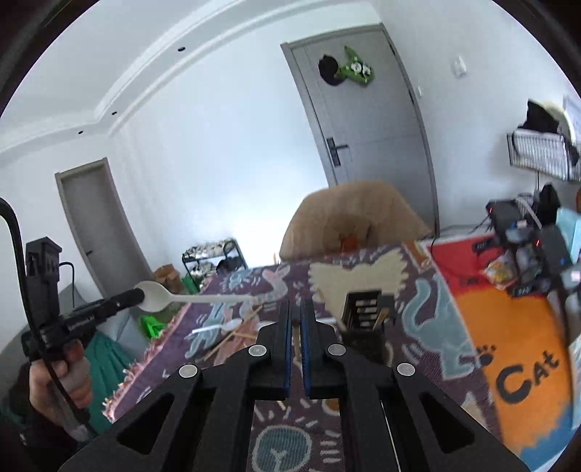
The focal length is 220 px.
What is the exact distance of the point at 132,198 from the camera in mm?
2293

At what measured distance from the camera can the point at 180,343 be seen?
1.548 ft

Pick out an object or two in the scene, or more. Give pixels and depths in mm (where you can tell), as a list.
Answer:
- holder (363, 318): 281 mm
- wooden chopstick (296, 337)
- orange mat (508, 355)
- spoon (189, 298): 254 mm

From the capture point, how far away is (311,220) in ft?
2.797

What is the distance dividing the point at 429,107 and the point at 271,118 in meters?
1.220

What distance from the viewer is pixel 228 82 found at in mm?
1496

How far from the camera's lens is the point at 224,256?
2.083 meters

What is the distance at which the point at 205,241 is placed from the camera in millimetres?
2308

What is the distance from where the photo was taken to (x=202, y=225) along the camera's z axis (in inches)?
87.31

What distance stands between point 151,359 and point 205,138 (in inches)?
76.21

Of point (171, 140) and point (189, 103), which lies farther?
point (171, 140)

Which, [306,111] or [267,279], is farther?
[306,111]

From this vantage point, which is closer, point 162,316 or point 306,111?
point 306,111

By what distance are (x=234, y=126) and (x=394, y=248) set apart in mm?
1725

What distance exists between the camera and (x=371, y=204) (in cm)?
73.7

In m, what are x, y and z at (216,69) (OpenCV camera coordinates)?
(-0.700, -1.632, 1.441)

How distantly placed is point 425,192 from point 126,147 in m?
3.275

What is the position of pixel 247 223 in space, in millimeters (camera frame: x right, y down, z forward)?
(-446, -249, 2091)
